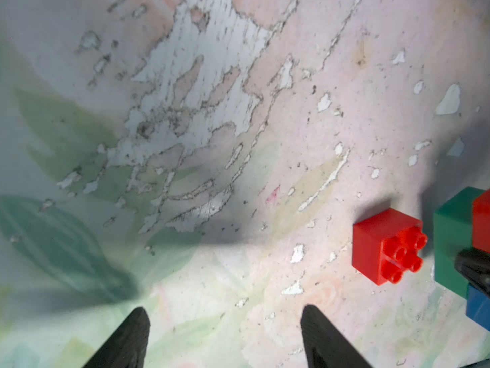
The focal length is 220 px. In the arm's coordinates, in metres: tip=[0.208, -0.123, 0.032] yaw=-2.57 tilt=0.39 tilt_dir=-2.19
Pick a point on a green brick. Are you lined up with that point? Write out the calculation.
Green brick: pixel (453, 216)
Where the gripper would land: (210, 275)
Offset right in the picture ≈ 0.158 m
Offset up in the picture ≈ 0.011 m
Picture right, in the arm's axes = (cos(yaw), sin(yaw)) = (cos(-2.57), sin(-2.57)) = (-0.841, -0.541)
Picture up, in the arm's axes = (-sin(yaw), cos(yaw)) = (0.541, -0.841)
Move = offset right × picture right + offset up × picture up = 0.158 × (-0.841, -0.541) + 0.011 × (0.541, -0.841) = (-0.127, -0.095) m
Goal = tip + move = (0.208, -0.123) + (-0.127, -0.095) = (0.081, -0.218) m
Distance to move = √((-0.127)² + (-0.095)²) = 0.159 m
Lined up (within 0.02 m)? 0.159 ≥ 0.02, so no
